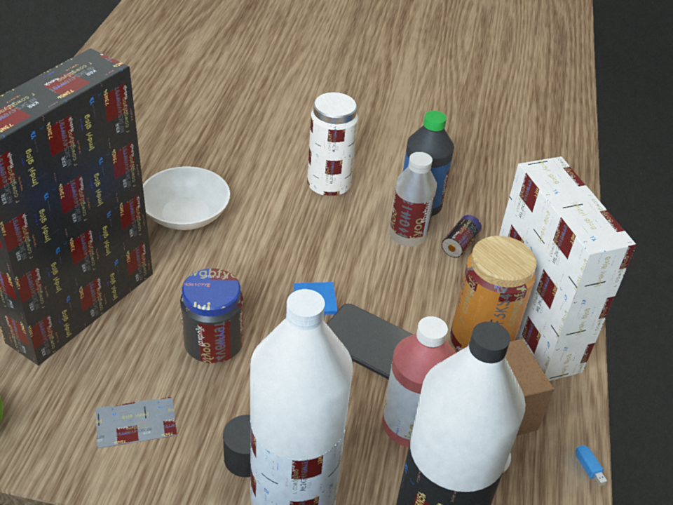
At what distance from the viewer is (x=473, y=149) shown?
1.377 m

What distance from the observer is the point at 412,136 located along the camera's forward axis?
1.193m

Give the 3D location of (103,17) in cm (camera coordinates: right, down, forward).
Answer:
(-82.2, -82.7, 300.8)

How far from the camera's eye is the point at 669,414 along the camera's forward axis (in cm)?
190.7

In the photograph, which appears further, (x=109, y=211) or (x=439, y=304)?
(x=439, y=304)

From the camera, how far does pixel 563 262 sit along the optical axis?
3.085 feet

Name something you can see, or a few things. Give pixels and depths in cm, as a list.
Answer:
- bottle (413, 201): 114.3 cm
- bowl (185, 197): 123.7 cm

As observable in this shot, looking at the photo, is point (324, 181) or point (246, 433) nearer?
point (246, 433)

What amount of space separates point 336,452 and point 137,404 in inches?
11.73

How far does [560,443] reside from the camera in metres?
0.974

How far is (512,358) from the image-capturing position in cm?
96.0

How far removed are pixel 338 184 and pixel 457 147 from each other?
242mm

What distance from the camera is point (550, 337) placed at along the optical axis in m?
0.996

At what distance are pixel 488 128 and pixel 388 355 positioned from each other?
54.4 cm

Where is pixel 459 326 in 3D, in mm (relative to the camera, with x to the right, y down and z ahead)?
(149, 90, 1036)

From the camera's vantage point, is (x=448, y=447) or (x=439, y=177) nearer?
(x=448, y=447)

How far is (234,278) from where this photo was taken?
3.257 ft

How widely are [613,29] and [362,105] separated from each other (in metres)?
2.106
